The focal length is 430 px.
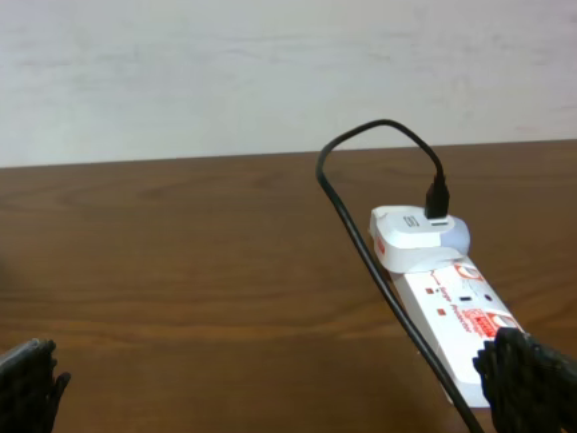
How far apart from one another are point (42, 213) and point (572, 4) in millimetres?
692

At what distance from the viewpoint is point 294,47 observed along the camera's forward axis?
0.551 m

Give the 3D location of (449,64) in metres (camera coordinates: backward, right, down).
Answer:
(-0.585, 0.211, -0.200)

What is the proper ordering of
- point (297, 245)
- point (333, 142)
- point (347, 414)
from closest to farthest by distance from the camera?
point (347, 414), point (297, 245), point (333, 142)

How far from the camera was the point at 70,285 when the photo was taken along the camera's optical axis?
37.0cm

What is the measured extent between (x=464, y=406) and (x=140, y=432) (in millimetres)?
193

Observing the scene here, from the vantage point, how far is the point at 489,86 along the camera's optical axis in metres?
0.608

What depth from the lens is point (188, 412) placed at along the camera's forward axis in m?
0.266

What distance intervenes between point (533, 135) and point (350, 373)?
52.8cm

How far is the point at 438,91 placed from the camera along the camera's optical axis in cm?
60.3

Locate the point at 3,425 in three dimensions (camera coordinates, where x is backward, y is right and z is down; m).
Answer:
(-0.072, -0.050, 0.037)

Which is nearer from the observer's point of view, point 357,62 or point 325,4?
point 325,4

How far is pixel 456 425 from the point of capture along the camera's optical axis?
10.30 inches

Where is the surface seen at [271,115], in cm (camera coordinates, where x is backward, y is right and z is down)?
(-59.4, -2.4, -13.8)

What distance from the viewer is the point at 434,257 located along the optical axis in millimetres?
341

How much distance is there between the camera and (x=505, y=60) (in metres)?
0.591

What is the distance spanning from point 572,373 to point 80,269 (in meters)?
0.399

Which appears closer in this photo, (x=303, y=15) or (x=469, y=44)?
(x=303, y=15)

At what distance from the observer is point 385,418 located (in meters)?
0.265

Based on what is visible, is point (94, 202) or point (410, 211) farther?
point (94, 202)

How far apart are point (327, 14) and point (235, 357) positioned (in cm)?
42.6

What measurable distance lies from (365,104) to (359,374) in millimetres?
406

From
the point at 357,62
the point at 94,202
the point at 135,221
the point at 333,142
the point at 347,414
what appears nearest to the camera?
the point at 347,414
